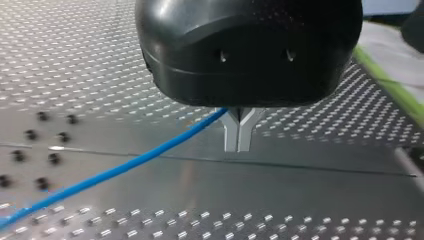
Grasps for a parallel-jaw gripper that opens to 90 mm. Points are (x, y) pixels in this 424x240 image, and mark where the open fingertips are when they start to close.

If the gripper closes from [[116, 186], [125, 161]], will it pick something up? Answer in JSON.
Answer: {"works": false, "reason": "slips"}

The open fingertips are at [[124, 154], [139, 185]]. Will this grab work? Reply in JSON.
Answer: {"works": true}

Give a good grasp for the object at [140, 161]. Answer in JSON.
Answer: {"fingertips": [[111, 163], [130, 184]]}

